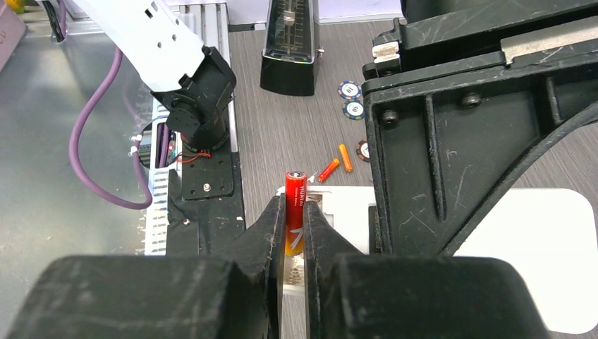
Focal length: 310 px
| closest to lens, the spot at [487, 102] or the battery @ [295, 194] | the spot at [487, 102] |
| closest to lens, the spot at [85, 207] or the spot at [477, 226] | the spot at [477, 226] |
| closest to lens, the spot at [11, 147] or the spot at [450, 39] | the spot at [450, 39] |
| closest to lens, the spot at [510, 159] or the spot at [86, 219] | the spot at [510, 159] |
